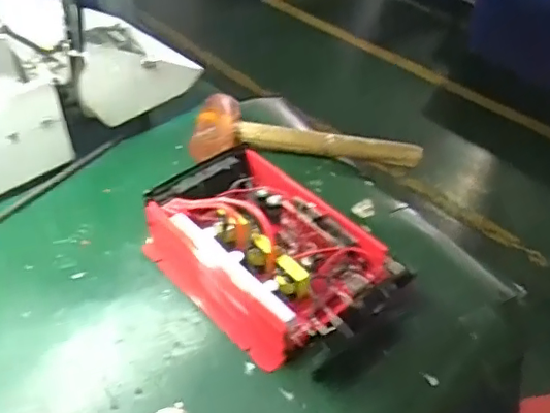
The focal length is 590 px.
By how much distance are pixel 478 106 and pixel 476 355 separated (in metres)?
1.586

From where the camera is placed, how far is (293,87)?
6.845 ft

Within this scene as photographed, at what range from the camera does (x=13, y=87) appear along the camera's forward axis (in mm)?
602

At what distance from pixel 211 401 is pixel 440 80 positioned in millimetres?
1871

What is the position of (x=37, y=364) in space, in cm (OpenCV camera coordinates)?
(-21.5, 14.3, 52.9)

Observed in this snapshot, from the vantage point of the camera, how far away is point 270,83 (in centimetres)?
213.3

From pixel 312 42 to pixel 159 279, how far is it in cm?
157.6

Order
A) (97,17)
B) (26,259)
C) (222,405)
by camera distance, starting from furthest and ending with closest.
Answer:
1. (97,17)
2. (26,259)
3. (222,405)

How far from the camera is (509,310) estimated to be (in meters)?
1.655

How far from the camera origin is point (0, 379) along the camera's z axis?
20.38 inches

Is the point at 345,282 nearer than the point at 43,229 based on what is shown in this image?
Yes

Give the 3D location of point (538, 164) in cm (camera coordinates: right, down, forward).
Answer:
(79.6, -12.6, 178.4)

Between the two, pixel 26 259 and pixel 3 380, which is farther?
pixel 26 259

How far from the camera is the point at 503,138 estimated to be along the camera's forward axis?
1.901m

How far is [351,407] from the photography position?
1.667 ft

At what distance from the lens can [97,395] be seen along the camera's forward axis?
511 mm

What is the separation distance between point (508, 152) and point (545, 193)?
0.185 metres

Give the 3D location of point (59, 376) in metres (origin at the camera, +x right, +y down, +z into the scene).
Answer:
(-0.193, 0.152, 0.521)

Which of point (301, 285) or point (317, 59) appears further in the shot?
point (317, 59)

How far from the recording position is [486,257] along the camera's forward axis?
1642 millimetres

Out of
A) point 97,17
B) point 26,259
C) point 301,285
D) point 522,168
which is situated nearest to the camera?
point 301,285

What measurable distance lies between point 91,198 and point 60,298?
14.5 centimetres

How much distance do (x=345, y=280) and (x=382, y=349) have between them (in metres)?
0.079
